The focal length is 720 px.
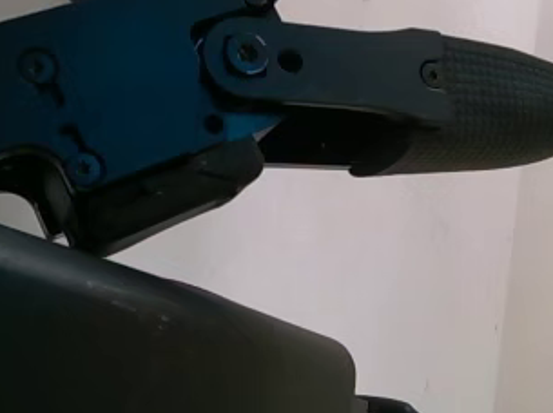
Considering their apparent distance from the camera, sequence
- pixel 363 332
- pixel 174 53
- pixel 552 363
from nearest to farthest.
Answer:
pixel 174 53 < pixel 363 332 < pixel 552 363

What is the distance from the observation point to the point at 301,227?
0.337 m

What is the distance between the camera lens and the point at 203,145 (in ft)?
0.286

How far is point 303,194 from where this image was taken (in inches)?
13.30

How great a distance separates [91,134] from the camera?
0.082 meters

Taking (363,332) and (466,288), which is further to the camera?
(466,288)

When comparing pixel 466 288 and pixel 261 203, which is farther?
pixel 466 288

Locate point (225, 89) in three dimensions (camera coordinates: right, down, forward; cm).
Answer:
(-0.6, -1.4, 8.7)

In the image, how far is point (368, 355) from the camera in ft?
1.306

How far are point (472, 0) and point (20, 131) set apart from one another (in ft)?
1.701

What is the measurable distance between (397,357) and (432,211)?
4.08 inches

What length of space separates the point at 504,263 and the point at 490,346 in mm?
75

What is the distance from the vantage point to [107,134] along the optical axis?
0.273ft

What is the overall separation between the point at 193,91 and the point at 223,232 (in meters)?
0.200

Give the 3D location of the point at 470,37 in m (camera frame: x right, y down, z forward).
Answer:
(0.148, -0.130, 0.536)

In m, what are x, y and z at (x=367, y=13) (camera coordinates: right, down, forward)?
(0.050, -0.107, 0.390)

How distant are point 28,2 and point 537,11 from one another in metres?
0.629

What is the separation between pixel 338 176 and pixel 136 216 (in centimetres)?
28.4

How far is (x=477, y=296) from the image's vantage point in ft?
1.815

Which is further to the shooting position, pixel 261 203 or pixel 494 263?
pixel 494 263

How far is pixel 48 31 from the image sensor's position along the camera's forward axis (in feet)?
0.272

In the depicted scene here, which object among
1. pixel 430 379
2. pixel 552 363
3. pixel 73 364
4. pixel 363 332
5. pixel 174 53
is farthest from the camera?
pixel 552 363

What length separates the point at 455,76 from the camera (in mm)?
98
